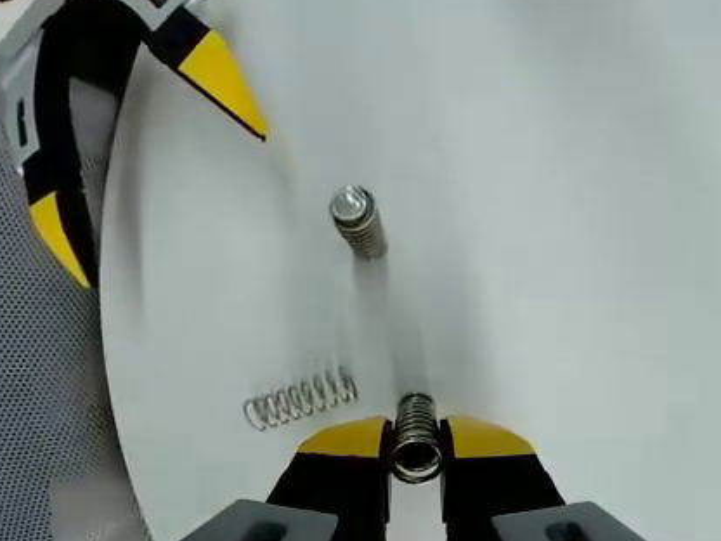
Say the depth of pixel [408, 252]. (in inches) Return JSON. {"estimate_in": 6.4}
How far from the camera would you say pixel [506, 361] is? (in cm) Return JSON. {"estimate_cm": 14.9}
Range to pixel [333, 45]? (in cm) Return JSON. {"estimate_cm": 18.9}
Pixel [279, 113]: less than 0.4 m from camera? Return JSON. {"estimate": true}
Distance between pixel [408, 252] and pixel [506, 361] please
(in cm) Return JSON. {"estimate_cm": 6.6}
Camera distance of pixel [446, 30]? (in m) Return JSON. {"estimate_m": 0.181}
